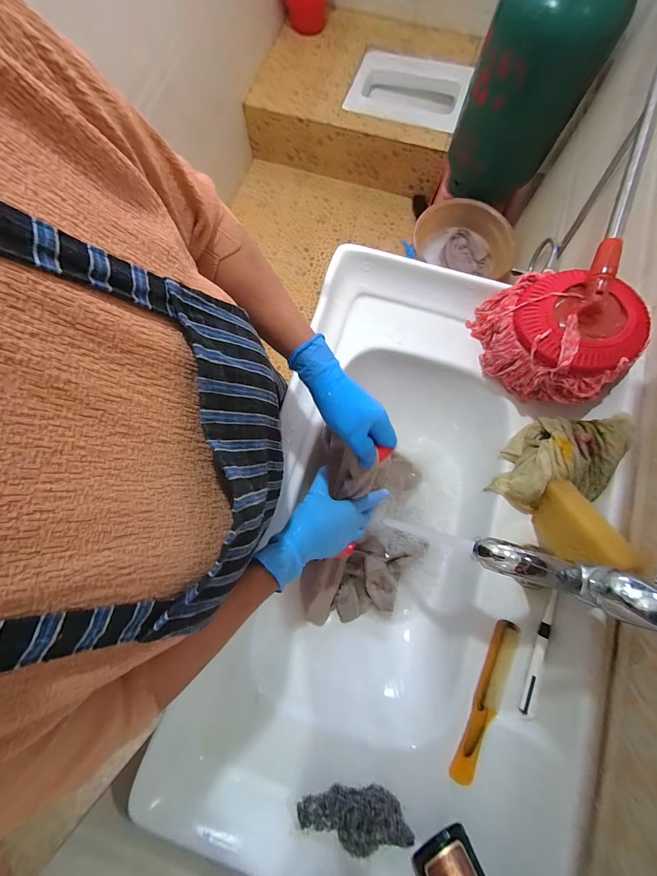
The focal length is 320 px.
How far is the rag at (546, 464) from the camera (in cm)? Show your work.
Edge pixels: (500, 455), (628, 448)
True size ≈ 17.7 cm
Size in pixels = sqrt((628 - 500)^2 + (455 - 448)^2) = 128 px
Distance from the camera = focal length * true size / size in pixels = 320 * 17.7 / 128 = 44.2 cm
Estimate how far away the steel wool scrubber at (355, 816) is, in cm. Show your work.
Edge pixels: (299, 826), (409, 827)
True size ≈ 12.9 cm
Size in pixels = sqrt((409 - 299)^2 + (827 - 826)^2) = 110 px
Distance from the camera = focal length * true size / size in pixels = 320 * 12.9 / 110 = 37.5 cm
